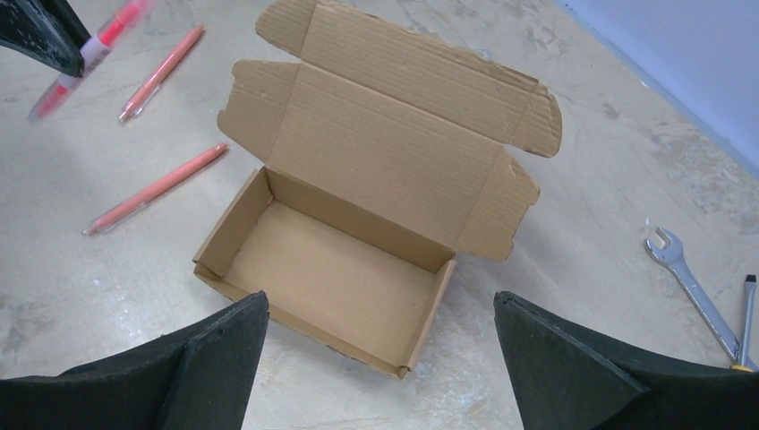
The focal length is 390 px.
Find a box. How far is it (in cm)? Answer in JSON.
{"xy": [378, 123], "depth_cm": 30.2}
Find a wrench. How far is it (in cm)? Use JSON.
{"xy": [668, 255], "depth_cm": 37.0}
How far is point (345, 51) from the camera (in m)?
0.30
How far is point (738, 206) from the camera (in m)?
0.40
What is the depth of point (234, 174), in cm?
38.2
